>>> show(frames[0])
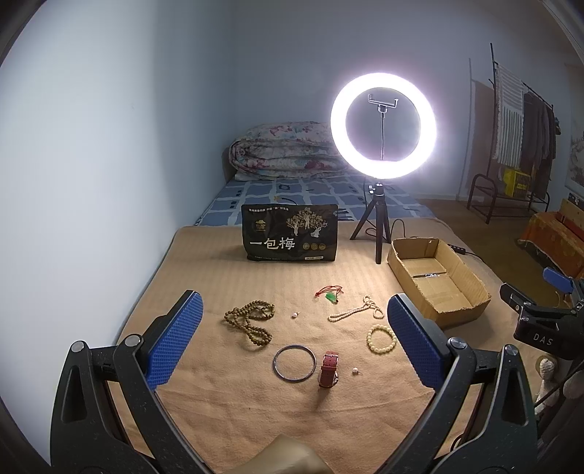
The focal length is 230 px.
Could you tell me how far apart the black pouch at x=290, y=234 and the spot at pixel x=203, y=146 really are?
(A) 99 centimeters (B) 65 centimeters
B
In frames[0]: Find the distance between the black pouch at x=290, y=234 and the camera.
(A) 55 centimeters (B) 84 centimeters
A
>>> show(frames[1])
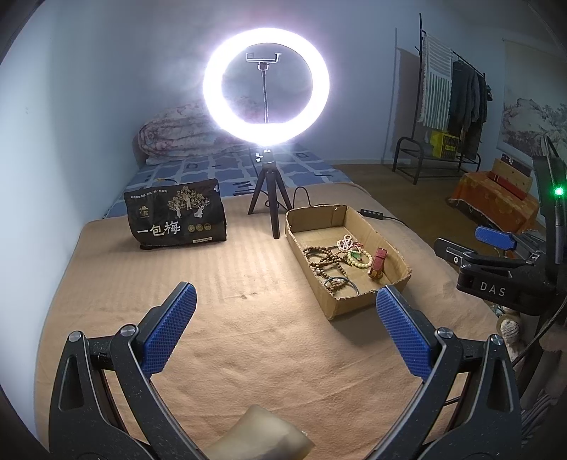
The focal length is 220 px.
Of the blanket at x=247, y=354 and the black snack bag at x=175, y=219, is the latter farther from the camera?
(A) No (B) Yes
B
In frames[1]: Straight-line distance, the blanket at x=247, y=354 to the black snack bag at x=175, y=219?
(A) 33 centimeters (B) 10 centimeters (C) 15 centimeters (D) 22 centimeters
A
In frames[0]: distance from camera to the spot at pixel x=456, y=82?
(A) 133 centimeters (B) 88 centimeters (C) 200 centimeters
A
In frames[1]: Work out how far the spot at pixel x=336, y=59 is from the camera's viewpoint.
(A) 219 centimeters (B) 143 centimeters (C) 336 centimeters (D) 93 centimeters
B
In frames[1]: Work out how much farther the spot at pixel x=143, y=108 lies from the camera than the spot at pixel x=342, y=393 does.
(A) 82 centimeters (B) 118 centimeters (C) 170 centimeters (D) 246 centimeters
A
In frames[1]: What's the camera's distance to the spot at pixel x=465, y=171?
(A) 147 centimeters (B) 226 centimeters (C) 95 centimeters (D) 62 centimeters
B
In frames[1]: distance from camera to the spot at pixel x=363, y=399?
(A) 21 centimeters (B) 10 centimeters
A
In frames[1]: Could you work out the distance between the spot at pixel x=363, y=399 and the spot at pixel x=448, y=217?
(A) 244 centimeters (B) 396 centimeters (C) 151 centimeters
C
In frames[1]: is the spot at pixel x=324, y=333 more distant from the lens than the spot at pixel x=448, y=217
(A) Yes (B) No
B
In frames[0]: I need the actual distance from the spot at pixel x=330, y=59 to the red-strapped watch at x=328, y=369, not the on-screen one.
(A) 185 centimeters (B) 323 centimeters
A
